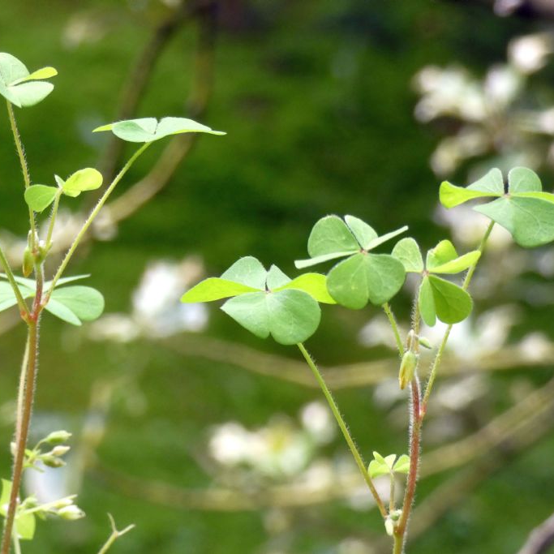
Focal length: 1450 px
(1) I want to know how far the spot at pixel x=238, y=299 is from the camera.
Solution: About 210 mm
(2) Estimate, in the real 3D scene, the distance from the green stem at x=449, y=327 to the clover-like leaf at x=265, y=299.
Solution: About 26 mm
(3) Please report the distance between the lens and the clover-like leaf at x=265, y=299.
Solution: About 208 mm
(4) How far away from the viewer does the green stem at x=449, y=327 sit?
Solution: About 205 mm
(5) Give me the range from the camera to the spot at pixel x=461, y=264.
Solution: About 205 mm
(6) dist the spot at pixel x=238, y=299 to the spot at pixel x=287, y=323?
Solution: About 10 mm
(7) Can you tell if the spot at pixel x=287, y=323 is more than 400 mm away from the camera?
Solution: Nope
